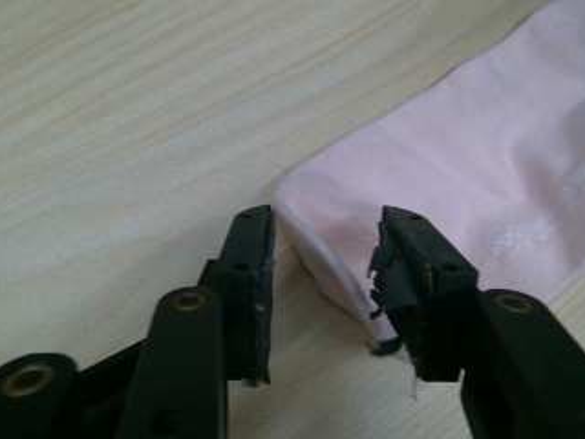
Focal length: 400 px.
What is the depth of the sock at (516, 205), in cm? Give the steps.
Physical size ~ 8.5 cm
Edges: (439, 81), (566, 284)
Size in the image = sqrt((566 - 439)**2 + (284 - 81)**2) = 239 px
Depth = focal length * physical size / size in the image = 400 * 8.5 / 239 = 14.2 cm
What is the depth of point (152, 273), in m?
0.122
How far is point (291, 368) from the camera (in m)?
0.119
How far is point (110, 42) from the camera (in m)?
0.141
